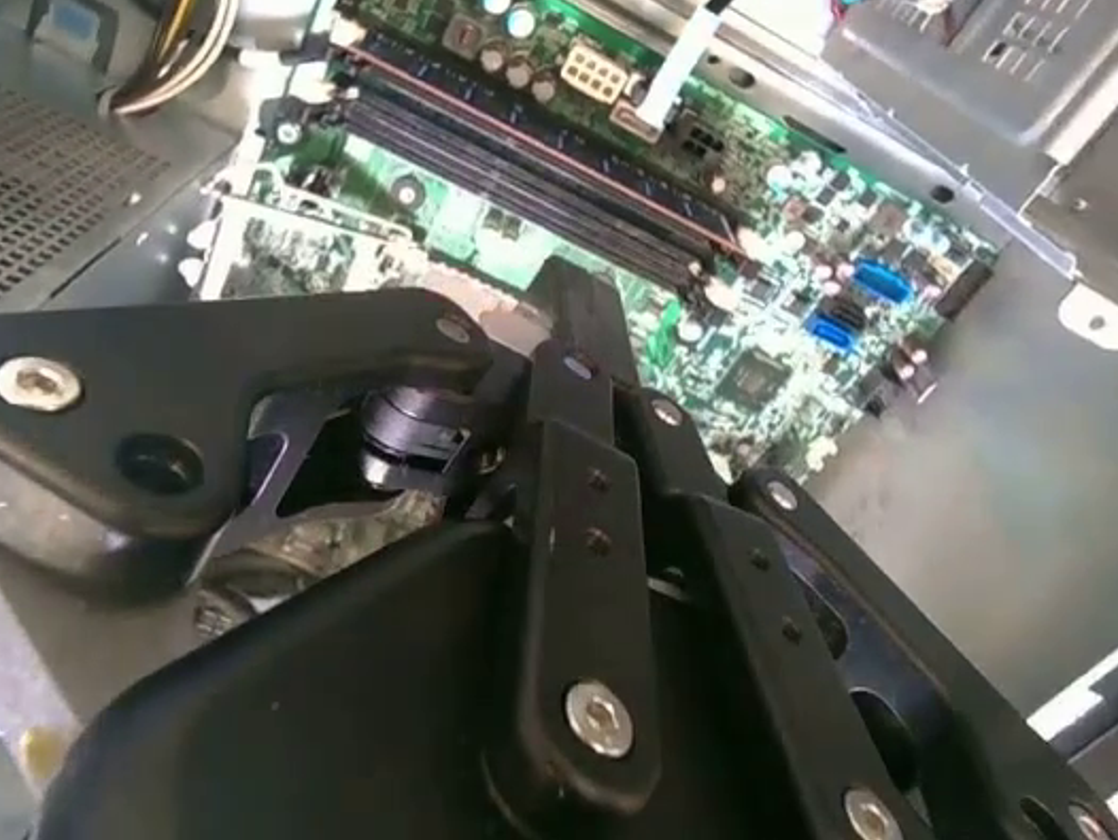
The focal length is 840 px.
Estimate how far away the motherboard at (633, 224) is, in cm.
29.4
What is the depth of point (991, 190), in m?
0.162
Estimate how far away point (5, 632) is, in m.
0.062
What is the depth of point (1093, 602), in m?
0.208
